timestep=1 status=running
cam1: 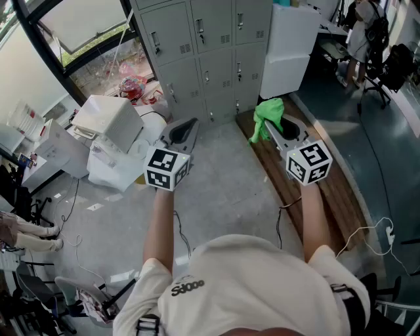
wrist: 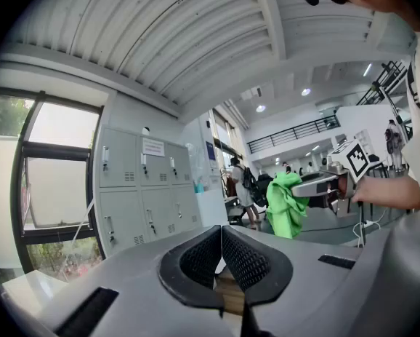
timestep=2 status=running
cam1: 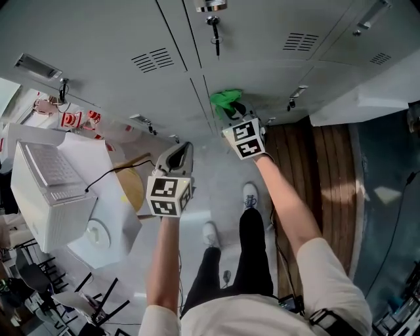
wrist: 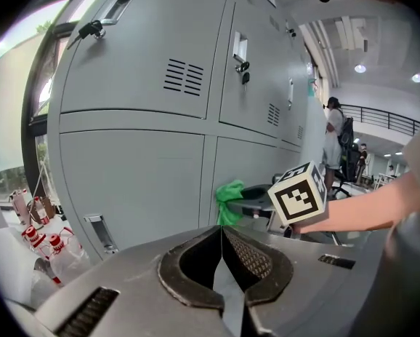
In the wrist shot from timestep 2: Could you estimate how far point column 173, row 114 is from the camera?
6.8 inches.
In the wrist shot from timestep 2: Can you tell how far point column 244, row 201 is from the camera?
8.6 inches.
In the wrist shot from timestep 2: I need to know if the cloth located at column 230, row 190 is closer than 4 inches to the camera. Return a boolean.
False
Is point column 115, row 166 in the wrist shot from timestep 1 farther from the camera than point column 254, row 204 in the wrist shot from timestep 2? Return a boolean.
True
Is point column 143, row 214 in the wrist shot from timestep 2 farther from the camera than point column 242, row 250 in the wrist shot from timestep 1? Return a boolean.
True
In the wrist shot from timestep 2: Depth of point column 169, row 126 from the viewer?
6.9 inches.
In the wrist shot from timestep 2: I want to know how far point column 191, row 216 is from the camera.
9.7 inches.
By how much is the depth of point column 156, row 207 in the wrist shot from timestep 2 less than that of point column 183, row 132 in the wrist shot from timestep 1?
72.2 inches.
